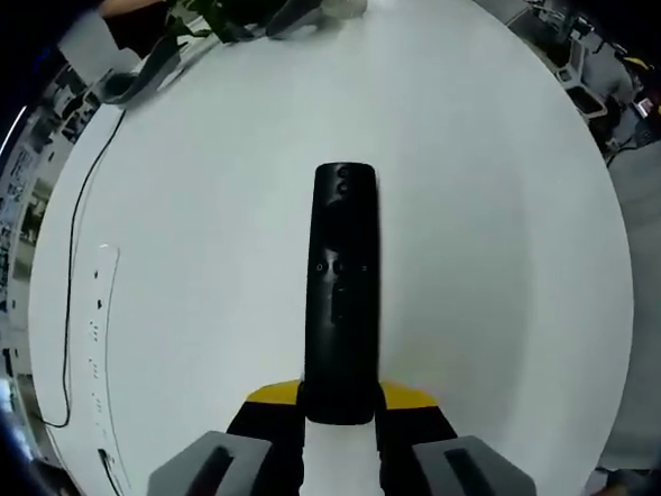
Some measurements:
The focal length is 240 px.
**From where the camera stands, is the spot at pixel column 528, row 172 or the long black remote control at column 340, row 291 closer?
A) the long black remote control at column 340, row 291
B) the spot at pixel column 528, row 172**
A

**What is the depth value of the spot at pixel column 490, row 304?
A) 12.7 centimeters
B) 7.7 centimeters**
A

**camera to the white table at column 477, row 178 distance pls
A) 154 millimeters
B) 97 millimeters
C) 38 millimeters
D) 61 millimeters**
A

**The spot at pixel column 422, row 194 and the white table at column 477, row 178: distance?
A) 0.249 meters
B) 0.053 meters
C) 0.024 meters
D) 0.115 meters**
B

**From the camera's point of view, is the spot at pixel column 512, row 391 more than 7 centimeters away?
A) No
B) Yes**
B

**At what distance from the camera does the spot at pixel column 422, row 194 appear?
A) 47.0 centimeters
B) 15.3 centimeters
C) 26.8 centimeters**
B

